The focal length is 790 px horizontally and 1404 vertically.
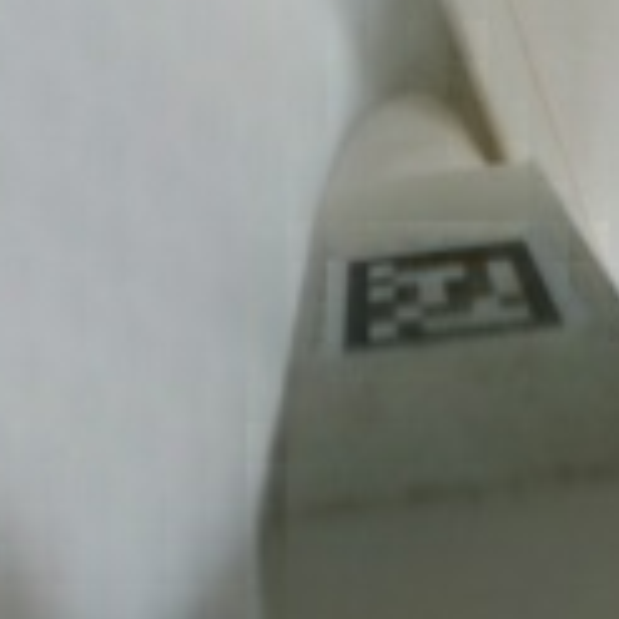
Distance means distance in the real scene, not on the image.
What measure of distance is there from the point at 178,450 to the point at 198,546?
0.01 meters

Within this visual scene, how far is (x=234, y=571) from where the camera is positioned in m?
0.16

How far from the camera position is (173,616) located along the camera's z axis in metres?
0.16

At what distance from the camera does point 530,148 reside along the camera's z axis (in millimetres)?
115

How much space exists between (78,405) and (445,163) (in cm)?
7.0

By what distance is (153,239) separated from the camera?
0.473ft

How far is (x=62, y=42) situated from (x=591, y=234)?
0.09m

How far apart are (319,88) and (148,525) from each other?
0.184ft

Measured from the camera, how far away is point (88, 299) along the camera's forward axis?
0.478 ft

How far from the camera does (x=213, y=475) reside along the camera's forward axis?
15.2cm

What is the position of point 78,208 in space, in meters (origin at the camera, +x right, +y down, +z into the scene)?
(-0.039, -0.010, 0.143)

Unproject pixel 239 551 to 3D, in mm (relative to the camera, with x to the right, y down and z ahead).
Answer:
(-13, 26, 155)

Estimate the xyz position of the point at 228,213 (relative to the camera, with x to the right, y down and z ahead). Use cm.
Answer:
(-1.4, -1.0, 14.4)

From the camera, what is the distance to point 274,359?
0.488 feet

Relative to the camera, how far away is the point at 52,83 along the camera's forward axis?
0.456 ft

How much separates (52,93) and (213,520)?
0.168 feet

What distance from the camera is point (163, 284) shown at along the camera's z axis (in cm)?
14.6
